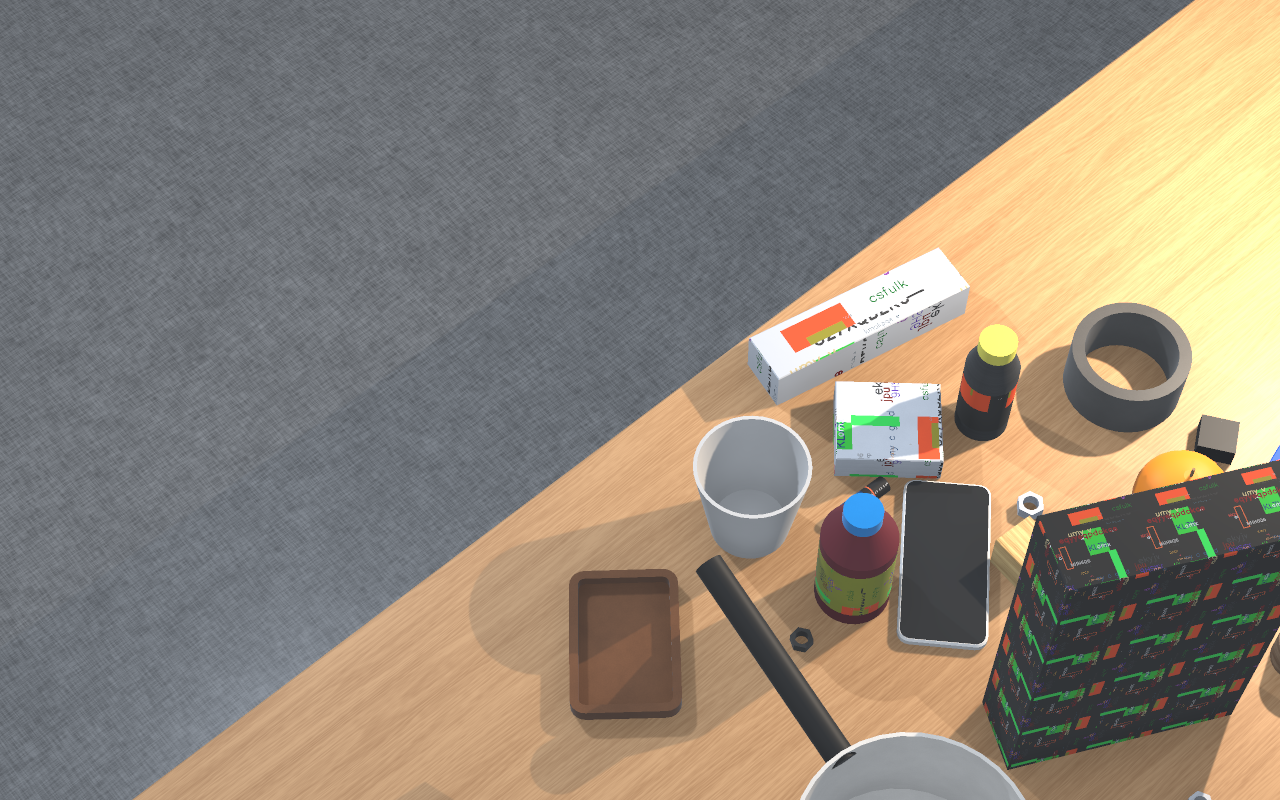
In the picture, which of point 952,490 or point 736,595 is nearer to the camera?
point 736,595

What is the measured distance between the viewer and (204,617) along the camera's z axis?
103.49 inches

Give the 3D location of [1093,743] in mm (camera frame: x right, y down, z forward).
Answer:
(336, 255, 1525)

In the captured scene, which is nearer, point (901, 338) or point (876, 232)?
point (901, 338)

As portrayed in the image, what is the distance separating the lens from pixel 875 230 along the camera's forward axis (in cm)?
294.1

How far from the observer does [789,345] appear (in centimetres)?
168.6

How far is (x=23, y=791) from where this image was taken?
2.506m

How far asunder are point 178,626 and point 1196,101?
1.441 meters

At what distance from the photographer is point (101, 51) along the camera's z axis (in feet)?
10.340

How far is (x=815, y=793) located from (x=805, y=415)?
0.365m

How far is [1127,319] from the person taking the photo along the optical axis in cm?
169.7

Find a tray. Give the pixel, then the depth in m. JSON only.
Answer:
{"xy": [624, 644], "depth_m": 1.585}

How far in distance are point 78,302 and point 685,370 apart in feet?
2.829

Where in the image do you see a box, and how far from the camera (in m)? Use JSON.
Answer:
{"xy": [1138, 615], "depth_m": 1.343}

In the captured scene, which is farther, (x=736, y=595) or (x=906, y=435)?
(x=906, y=435)

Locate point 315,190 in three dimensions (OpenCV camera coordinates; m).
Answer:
(-0.473, -0.305, 2.998)

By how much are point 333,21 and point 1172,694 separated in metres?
2.060

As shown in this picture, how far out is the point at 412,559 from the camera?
266.8 cm

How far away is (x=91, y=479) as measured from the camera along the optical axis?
8.996 feet
